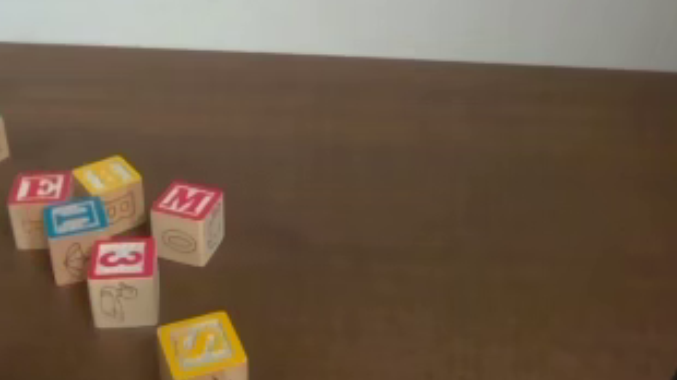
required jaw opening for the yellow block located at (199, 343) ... 3.0 centimetres
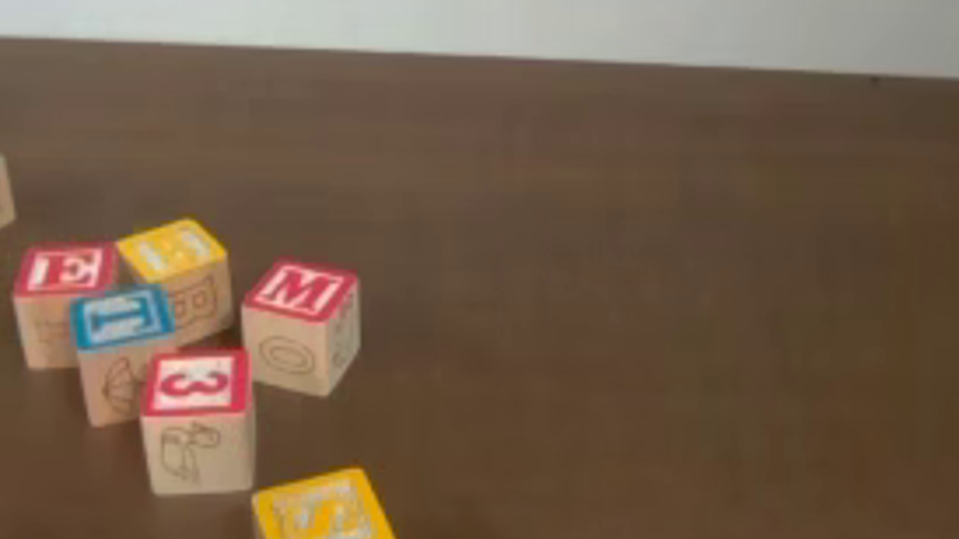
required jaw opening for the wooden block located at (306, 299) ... 4.0 centimetres
